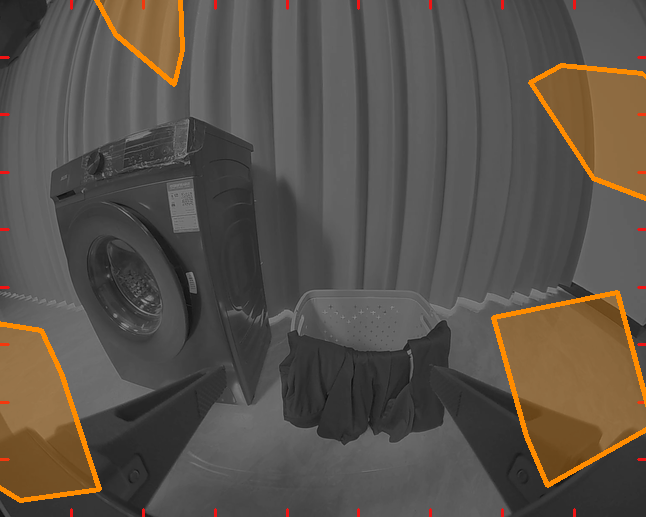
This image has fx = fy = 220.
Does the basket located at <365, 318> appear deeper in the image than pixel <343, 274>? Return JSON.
{"answer": false}
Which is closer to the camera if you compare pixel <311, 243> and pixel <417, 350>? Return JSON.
{"answer": "pixel <417, 350>"}
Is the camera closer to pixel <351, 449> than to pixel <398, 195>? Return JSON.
{"answer": true}
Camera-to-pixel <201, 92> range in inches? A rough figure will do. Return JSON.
{"answer_in": 29}
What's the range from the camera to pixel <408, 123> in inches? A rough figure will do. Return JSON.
{"answer_in": 34}
